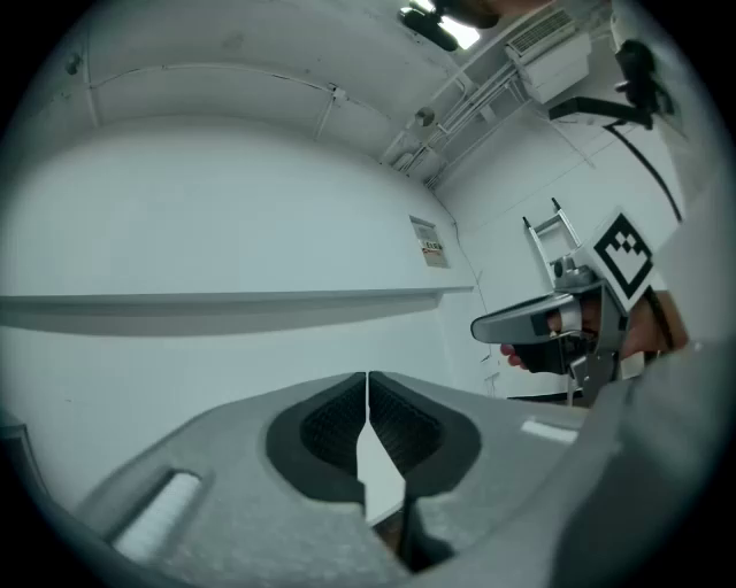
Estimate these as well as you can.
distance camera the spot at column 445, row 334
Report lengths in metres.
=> Roughly 1.415 metres.
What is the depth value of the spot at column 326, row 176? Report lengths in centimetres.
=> It's roughly 112.4 centimetres from the lens.
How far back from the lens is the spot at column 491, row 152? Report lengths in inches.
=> Roughly 58.5 inches.
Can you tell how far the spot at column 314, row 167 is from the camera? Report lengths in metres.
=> Somewhere near 1.095 metres.
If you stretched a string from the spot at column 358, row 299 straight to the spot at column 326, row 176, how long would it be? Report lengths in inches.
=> My estimate is 36.9 inches.
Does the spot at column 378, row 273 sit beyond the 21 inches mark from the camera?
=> yes
